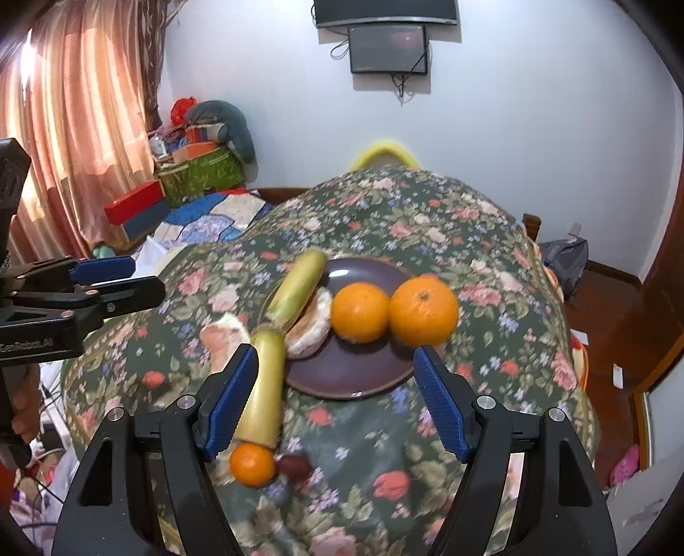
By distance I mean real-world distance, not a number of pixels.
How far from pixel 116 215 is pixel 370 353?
1123mm

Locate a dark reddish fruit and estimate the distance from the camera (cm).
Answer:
(294, 467), 16.5 cm

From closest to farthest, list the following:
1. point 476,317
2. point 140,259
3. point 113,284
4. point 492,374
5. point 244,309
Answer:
point 113,284, point 492,374, point 476,317, point 244,309, point 140,259

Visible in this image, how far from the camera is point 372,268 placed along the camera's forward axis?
0.336m

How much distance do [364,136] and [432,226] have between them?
3.541ft

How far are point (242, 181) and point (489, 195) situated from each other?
1.619m

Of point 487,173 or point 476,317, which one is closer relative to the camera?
point 476,317

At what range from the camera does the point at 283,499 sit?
0.150m

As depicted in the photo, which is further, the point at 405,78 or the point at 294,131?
the point at 294,131

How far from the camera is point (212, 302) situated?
1.084ft

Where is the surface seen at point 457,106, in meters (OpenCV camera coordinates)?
(0.626, -0.903, 1.016)

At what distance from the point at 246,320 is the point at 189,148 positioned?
1.469 meters

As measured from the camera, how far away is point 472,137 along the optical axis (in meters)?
1.091

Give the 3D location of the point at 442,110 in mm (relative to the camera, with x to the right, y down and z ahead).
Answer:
(556, -888, 1061)

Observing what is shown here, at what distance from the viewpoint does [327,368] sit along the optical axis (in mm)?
253

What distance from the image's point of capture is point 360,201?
537 mm

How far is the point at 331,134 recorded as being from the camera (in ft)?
4.454

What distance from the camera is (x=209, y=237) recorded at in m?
0.878
